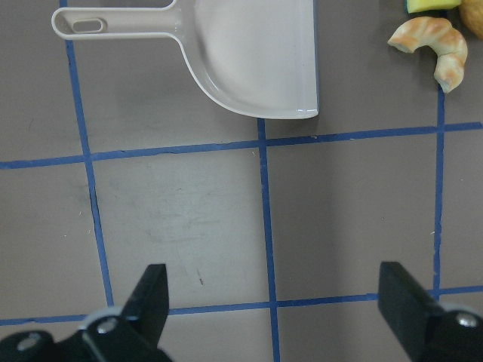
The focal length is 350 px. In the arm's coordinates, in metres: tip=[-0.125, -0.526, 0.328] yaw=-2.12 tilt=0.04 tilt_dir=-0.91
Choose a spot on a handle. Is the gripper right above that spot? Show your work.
Handle: pixel (72, 23)
Where the gripper would land: (258, 167)
Gap right in the picture ≈ -0.191 m
Gap up in the picture ≈ 0.167 m
Picture right, in the arm's axes = (cos(yaw), sin(yaw)) = (cos(-2.12), sin(-2.12)) = (-0.522, -0.853)
Picture up, in the arm's axes = (-sin(yaw), cos(yaw)) = (0.853, -0.522)
Move = gap right × picture right + gap up × picture up = -0.191 × (-0.522, -0.853) + 0.167 × (0.853, -0.522) = (0.242, 0.076) m
Goal = tip + move = (-0.125, -0.526) + (0.242, 0.076) = (0.117, -0.450) m
Distance to move = √(0.242² + 0.076²) = 0.254 m
Lined up (within 0.02 m)? 0.254 ≥ 0.02, so no
